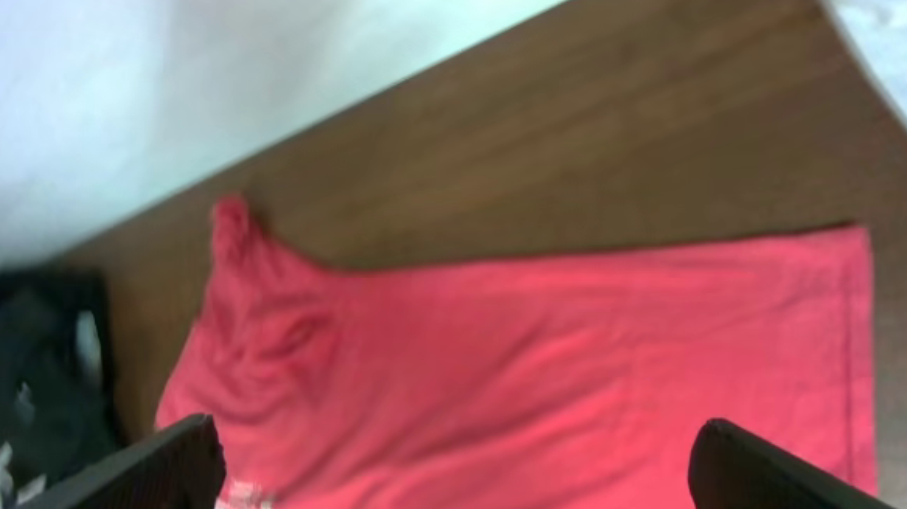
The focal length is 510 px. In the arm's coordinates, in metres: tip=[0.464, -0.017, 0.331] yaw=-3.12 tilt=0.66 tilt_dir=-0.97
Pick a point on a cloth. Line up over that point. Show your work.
Cloth: pixel (477, 399)
Going straight down, the gripper lands at: (621, 343)
Error right in the picture ≈ -0.126 m
Error up in the picture ≈ -0.054 m
Picture right, in the arm's axes = (cos(yaw), sin(yaw)) = (cos(-3.12), sin(-3.12)) = (-1.000, -0.022)
Picture up, in the arm's axes = (-sin(yaw), cos(yaw)) = (0.022, -1.000)
Move = error right * picture right + error up * picture up = -0.126 * (-1.000, -0.022) + (-0.054) * (0.022, -1.000) = (0.125, 0.057) m
Target = tip + move = (0.464, -0.017) + (0.125, 0.057) = (0.589, 0.040) m
Distance to move = sqrt(0.125^2 + 0.057^2) = 0.137 m
Lined up before moving (within 0.02 m)? 0.137 >= 0.02, so no
